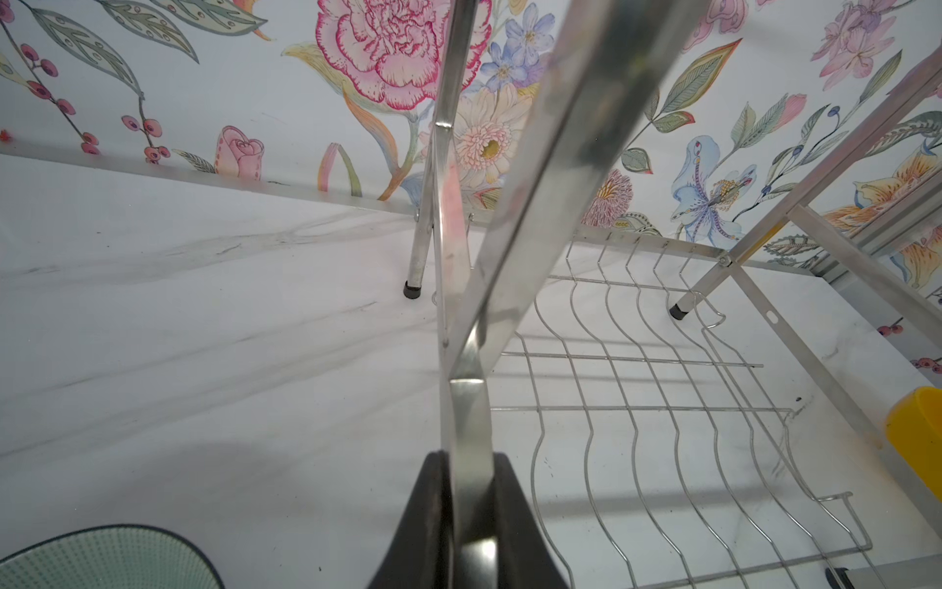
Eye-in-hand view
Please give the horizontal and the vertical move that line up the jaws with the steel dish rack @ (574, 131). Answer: right: 15 mm, up: 85 mm
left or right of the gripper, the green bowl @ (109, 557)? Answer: left
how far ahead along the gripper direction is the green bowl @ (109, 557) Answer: 9 mm
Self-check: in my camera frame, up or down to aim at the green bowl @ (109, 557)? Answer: down
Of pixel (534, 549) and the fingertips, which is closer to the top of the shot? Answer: the fingertips
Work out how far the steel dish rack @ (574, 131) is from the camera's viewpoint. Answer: 44 mm
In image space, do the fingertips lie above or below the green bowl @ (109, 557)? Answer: above
